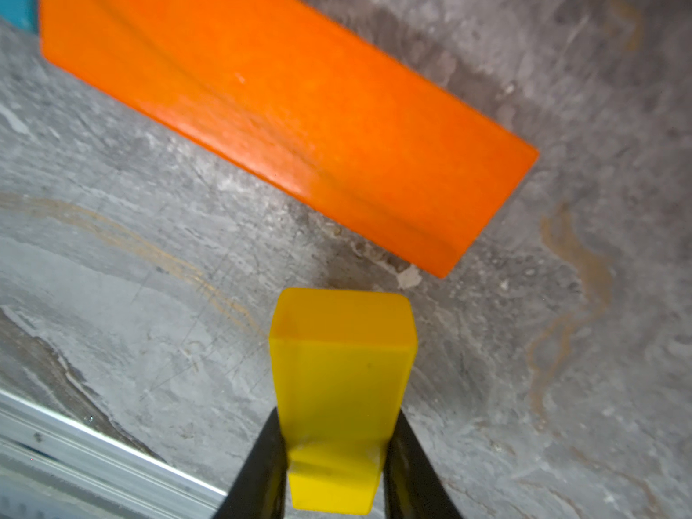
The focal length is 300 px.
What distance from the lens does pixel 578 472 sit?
110 millimetres

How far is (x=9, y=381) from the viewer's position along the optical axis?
12.4 centimetres

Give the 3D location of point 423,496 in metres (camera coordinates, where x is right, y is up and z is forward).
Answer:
(0.016, -0.045, 0.062)

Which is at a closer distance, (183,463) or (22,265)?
(22,265)

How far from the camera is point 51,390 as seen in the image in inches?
4.86

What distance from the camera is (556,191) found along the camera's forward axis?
2.69 inches

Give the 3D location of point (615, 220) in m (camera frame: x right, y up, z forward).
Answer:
(0.062, 0.008, 0.070)

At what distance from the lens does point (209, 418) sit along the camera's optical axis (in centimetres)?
12.0

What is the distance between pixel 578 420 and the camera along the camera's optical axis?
9.8 cm

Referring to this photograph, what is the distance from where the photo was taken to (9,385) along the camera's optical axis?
12.6cm

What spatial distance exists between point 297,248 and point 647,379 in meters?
0.107

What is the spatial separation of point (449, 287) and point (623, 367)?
0.056m

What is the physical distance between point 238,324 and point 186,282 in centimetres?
2.0

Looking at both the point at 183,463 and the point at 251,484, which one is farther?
the point at 183,463

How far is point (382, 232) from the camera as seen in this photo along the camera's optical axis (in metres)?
0.062

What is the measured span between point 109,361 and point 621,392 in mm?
175

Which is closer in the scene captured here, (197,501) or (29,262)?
(29,262)

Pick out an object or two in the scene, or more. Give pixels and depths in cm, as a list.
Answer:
- yellow block (342, 360): 6.3 cm
